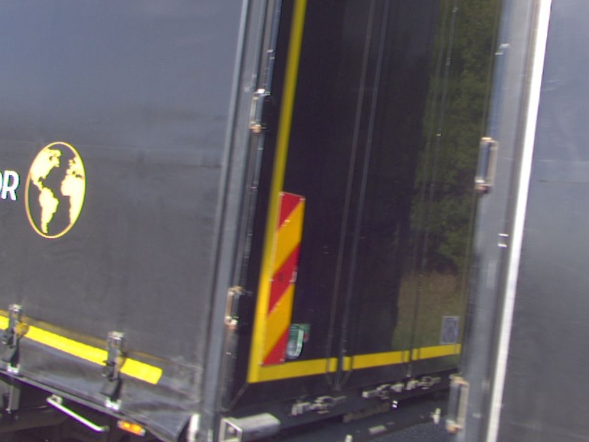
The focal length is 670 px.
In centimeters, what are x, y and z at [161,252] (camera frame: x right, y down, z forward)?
(-44, 10, 229)

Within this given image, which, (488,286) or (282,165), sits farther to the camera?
(282,165)

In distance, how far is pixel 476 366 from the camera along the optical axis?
3551 millimetres

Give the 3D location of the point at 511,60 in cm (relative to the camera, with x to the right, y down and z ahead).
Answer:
(52, -37, 159)

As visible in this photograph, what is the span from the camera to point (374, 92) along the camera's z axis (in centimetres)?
248

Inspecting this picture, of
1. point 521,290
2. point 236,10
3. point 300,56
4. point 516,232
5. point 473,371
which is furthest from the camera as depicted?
point 473,371

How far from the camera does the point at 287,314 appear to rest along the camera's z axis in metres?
2.33

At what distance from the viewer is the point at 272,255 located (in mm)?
2143

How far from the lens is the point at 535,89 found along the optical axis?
1.62 metres

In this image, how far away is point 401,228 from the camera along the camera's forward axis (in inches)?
107

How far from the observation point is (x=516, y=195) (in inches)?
63.1

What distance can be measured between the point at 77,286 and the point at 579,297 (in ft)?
5.78

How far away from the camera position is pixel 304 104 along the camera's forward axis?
2.21 metres

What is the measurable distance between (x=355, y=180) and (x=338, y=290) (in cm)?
39

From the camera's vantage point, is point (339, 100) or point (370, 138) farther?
point (370, 138)

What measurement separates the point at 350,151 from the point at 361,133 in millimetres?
79

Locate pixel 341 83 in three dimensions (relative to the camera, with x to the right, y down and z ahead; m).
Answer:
(0.16, -0.43, 2.23)

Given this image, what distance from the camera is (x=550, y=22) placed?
1522 millimetres

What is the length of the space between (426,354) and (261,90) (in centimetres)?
164

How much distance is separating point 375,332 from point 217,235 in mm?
783

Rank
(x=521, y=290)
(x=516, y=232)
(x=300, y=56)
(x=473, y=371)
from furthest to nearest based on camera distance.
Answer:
(x=473, y=371) > (x=300, y=56) > (x=516, y=232) > (x=521, y=290)

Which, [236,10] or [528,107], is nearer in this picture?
[528,107]

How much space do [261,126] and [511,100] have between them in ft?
2.66
